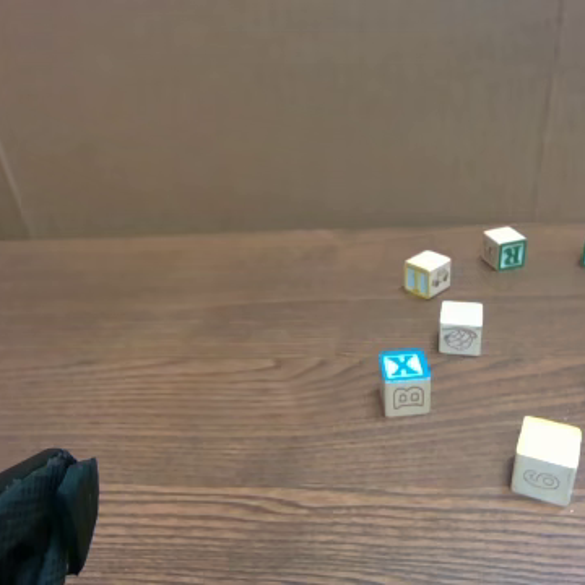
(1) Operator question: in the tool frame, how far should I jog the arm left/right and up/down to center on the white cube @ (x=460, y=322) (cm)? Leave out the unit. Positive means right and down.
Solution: (9.1, 11.4)
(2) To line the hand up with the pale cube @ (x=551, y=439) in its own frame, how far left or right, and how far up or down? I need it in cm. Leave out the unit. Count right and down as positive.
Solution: (11.5, 12.0)
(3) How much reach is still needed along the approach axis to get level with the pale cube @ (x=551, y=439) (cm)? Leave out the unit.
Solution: 14.5
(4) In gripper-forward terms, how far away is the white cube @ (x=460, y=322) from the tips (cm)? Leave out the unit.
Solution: 26.2
